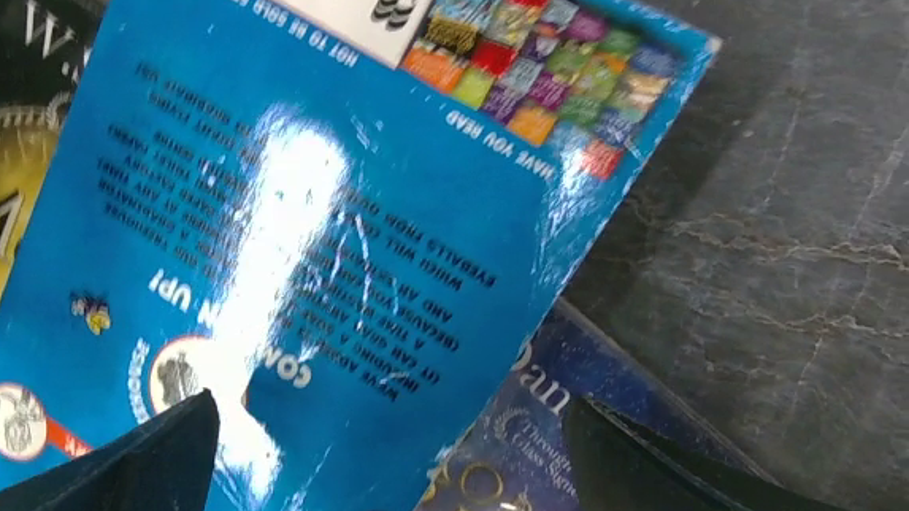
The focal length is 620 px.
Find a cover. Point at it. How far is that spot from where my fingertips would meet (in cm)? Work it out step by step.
Where the fingertips would meet: at (390, 410), depth ≈ 14.9 cm
Cover: at (279, 226), depth ≈ 15.0 cm
Ahead = object depth - fingertip depth = 15.0 - 14.9 = 0.1 cm
Right of the fingertips ≈ -2.7 cm
Down from the fingertips ≈ -4.4 cm
Straight-line distance = √(ahead² + right² + down²) = √(0.1² + (-2.7)² + (-4.4)²) = 5.2 cm
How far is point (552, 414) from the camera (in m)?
0.166
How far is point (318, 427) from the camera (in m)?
0.154
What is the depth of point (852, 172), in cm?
15.4
